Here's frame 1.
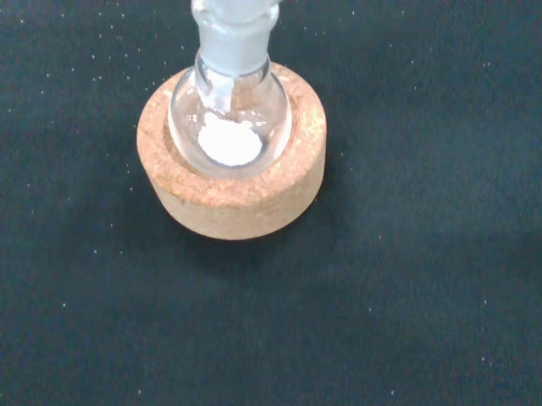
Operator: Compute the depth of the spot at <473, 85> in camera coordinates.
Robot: 30.1 cm
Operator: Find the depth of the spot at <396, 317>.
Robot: 24.7 cm
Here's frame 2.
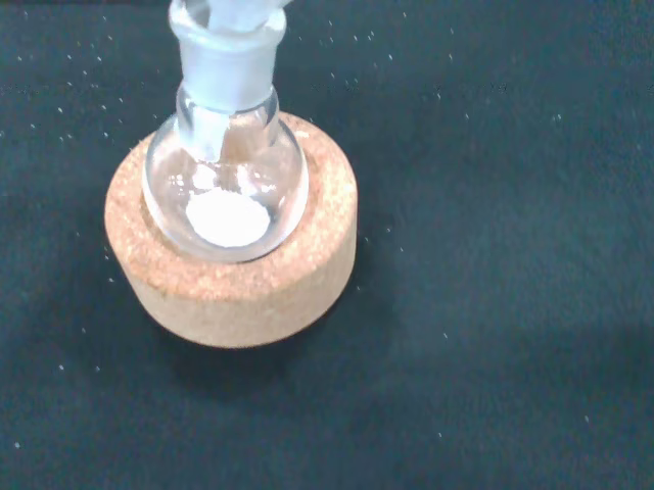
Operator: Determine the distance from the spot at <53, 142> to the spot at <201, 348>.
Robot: 12.3 cm
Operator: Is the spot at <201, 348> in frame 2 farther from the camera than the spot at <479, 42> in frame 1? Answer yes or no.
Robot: No
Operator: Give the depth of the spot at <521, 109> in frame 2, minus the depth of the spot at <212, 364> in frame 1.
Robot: 6.6 cm
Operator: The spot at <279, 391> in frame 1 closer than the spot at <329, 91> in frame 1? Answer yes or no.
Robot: Yes
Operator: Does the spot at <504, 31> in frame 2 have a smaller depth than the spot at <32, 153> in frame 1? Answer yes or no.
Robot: No
